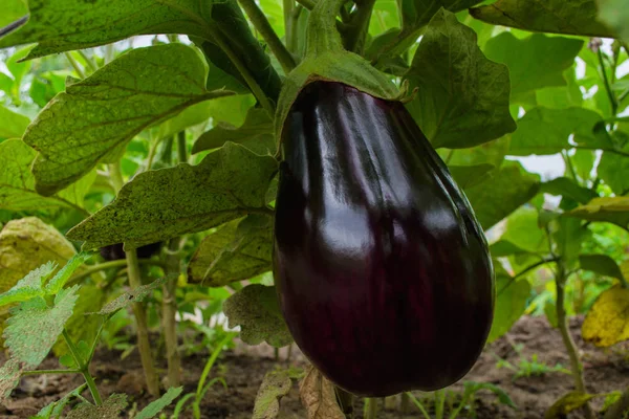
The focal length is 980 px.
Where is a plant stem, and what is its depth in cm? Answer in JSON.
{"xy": [136, 307], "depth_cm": 85.8}
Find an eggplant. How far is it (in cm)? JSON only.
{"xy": [376, 247], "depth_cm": 49.9}
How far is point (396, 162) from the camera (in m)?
0.522
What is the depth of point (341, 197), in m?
0.514
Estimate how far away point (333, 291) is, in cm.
50.4
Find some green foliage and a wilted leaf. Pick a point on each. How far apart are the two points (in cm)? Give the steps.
Green foliage: pixel (457, 87), depth ~ 61.0 cm
Wilted leaf: pixel (182, 199), depth ~ 55.9 cm
Gap across the image ~ 17.9 cm
Depth gap = 61.0 - 55.9 = 5.1 cm
Straight-line distance = sqrt(gap across the image**2 + depth gap**2) = sqrt(17.9**2 + 5.1**2) = 18.6 cm
